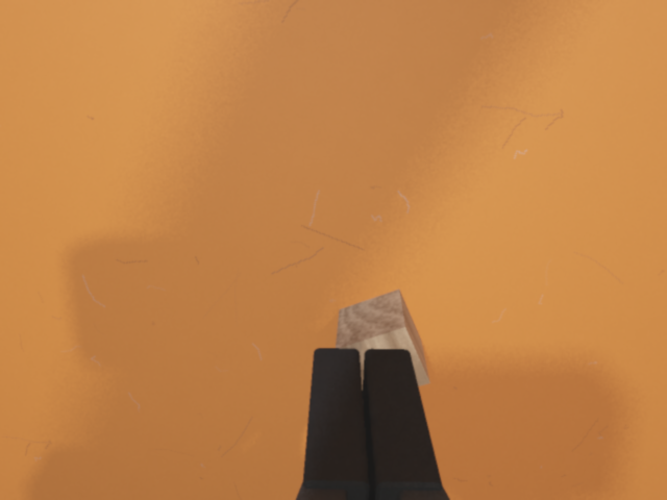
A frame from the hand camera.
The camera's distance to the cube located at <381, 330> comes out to 120 mm.
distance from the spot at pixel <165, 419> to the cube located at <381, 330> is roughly 105 mm
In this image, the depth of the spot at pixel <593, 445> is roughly 158 mm.
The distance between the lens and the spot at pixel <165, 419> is 168 mm.
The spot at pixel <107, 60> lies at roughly 113 mm from the camera.
